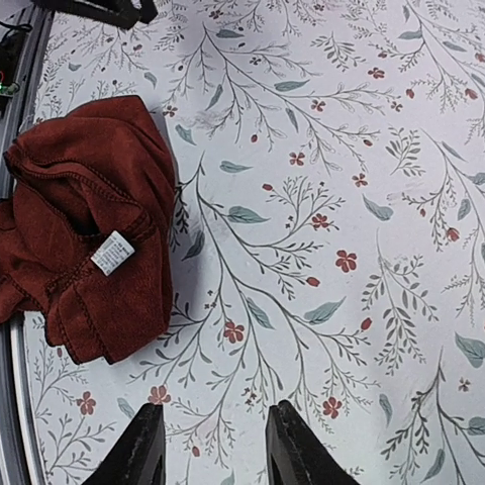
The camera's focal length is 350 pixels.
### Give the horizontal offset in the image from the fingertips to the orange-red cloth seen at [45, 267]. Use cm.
left by 13.2 cm

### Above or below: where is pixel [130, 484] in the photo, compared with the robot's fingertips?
below

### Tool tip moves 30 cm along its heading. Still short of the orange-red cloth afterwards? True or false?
false

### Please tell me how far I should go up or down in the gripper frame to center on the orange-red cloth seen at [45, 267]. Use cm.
down by 4.0 cm

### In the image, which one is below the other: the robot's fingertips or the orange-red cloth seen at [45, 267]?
the robot's fingertips

